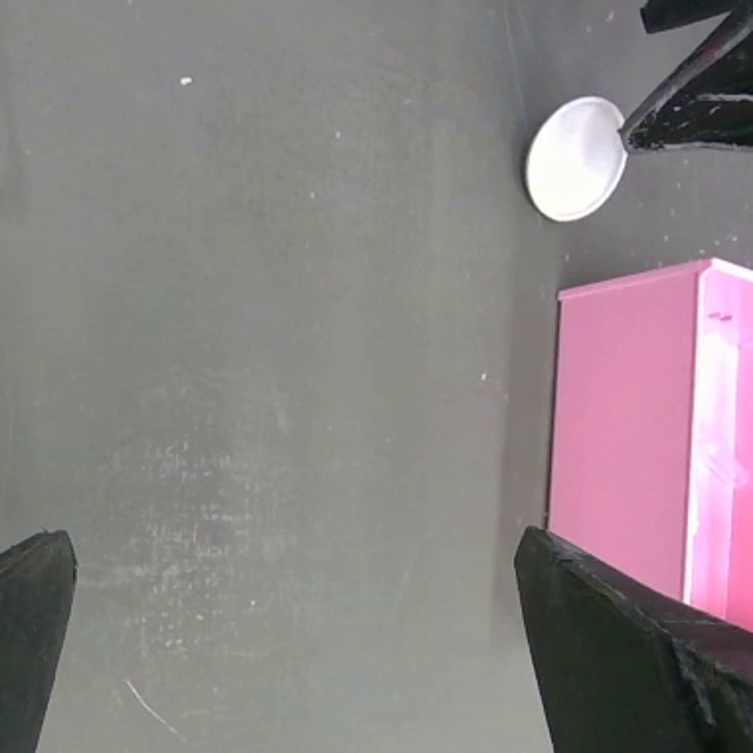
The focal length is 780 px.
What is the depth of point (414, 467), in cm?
31.8
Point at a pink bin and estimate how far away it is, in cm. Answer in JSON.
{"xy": [722, 386], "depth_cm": 42.0}
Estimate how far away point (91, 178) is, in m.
0.250
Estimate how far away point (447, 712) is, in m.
0.329
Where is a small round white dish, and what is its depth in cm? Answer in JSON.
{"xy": [578, 155], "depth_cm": 34.6}
